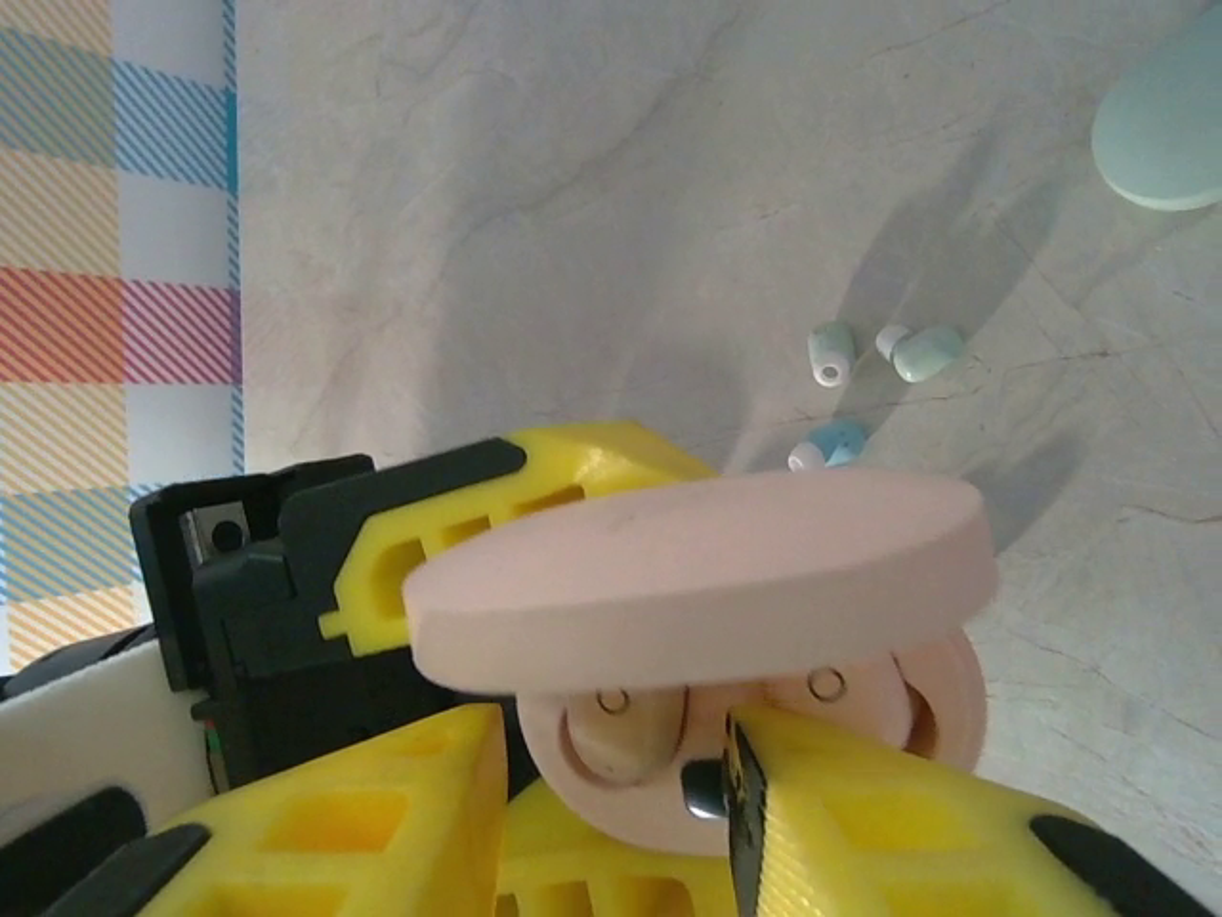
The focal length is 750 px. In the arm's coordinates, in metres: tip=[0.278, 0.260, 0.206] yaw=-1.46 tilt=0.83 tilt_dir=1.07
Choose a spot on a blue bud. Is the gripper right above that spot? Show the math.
Blue bud: pixel (831, 446)
Going straight down, the gripper lands at: (624, 739)
Offset right in the picture ~ -0.058 m, after correcting for the viewing angle (in raw pixels, the point is right of the landing spot)
Offset up in the picture ~ 0.037 m
Picture right, in the arm's axes = (cos(yaw), sin(yaw)) = (cos(-1.46), sin(-1.46)) = (0.111, -0.994)
Picture up, in the arm's axes = (-sin(yaw), cos(yaw)) = (0.994, 0.111)
Move = offset right * picture right + offset up * picture up = -0.058 * (0.111, -0.994) + 0.037 * (0.994, 0.111) = (0.030, 0.062) m
Goal = tip + move = (0.278, 0.260) + (0.030, 0.062) = (0.308, 0.322) m
Distance to move = sqrt(0.030**2 + 0.062**2) = 0.069 m
Lined up (within 0.02 m)? 0.069 >= 0.02, so no
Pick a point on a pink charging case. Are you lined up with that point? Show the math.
Pink charging case: pixel (707, 575)
Going straight down, the gripper lands at: (624, 739)
Offset right in the picture ~ 0.027 m
Offset up in the picture ~ 0.027 m
Picture right, in the arm's axes = (cos(yaw), sin(yaw)) = (cos(-1.46), sin(-1.46)) = (0.111, -0.994)
Picture up, in the arm's axes = (-sin(yaw), cos(yaw)) = (0.994, 0.111)
Move = offset right * picture right + offset up * picture up = 0.027 * (0.111, -0.994) + 0.027 * (0.994, 0.111) = (0.030, -0.024) m
Goal = tip + move = (0.278, 0.260) + (0.030, -0.024) = (0.308, 0.236) m
Distance to move = sqrt(0.030**2 + (-0.024)**2) = 0.038 m
Lined up (within 0.02 m)? 0.038 >= 0.02, so no
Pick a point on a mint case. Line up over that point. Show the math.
Mint case: pixel (1165, 134)
Going straight down, the gripper lands at: (624, 739)
Offset right in the picture ~ 0.039 m
Offset up in the picture ~ 0.113 m
Picture right, in the arm's axes = (cos(yaw), sin(yaw)) = (cos(-1.46), sin(-1.46)) = (0.111, -0.994)
Picture up, in the arm's axes = (-sin(yaw), cos(yaw)) = (0.994, 0.111)
Move = offset right * picture right + offset up * picture up = 0.039 * (0.111, -0.994) + 0.113 * (0.994, 0.111) = (0.117, -0.026) m
Goal = tip + move = (0.278, 0.260) + (0.117, -0.026) = (0.395, 0.234) m
Distance to move = sqrt(0.117**2 + (-0.026)**2) = 0.120 m
Lined up before moving (within 0.02 m)? 0.120 >= 0.02, so no
